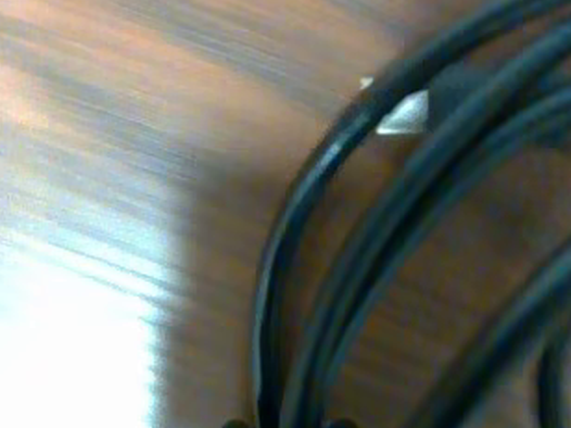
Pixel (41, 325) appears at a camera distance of 0.094 m.
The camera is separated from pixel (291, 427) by 0.088 m.
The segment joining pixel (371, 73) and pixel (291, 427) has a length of 0.054 m.
